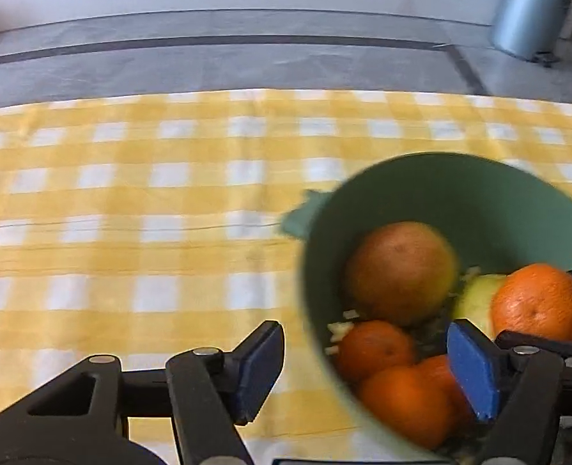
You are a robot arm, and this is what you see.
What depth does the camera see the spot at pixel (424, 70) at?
129.6 cm
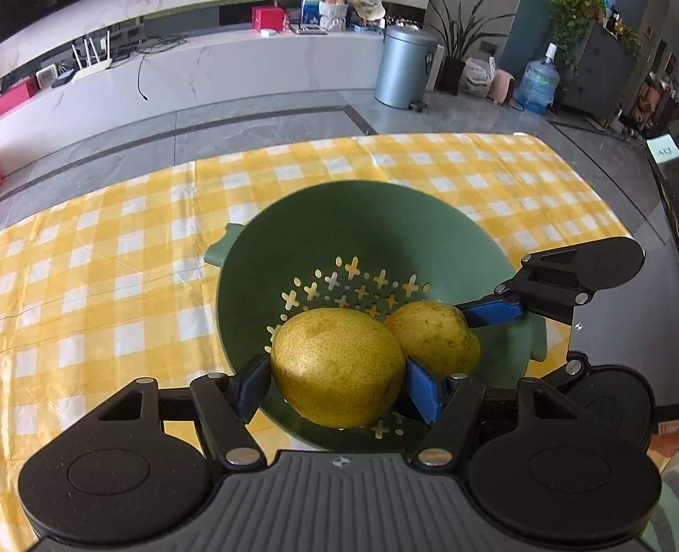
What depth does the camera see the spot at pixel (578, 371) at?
9.8 cm
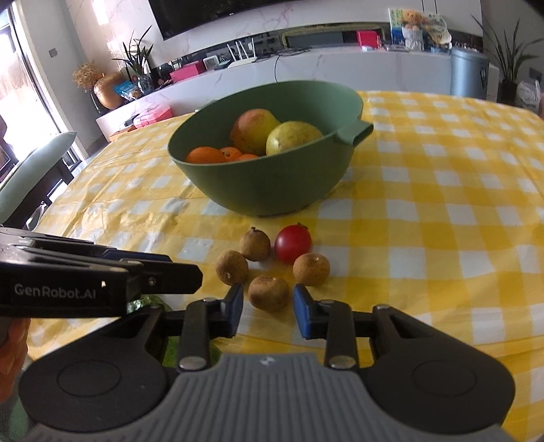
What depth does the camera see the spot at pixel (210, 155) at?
23.4 cm
